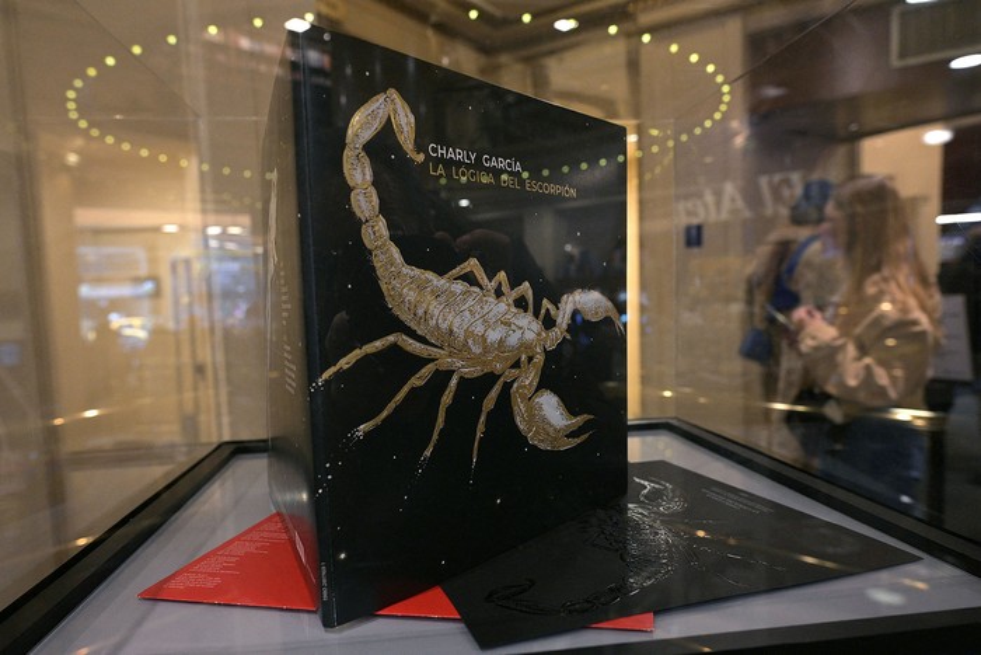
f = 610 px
Camera-to-red paper sheet range? Reply in plain English.
The depth is 0.368 m.
How much is the distance from the red paper sheet at (290, 585) to the vinyl record album cover at (437, 317)? Reply in plain English.
Roughly 0.183 m.
How far back from the lens is the vinyl record album cover at (437, 317)? Reply in plain English.
The depth is 0.357 m.
